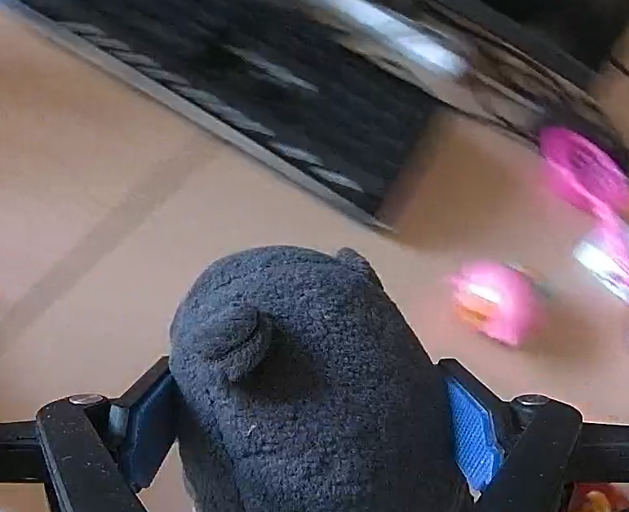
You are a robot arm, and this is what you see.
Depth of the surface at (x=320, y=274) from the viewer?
The depth is 0.124 m.

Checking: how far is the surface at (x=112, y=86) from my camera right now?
The depth is 0.370 m.

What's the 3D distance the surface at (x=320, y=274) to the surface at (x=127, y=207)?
I get 0.215 m.

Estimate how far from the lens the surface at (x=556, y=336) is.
It's 0.378 m away.

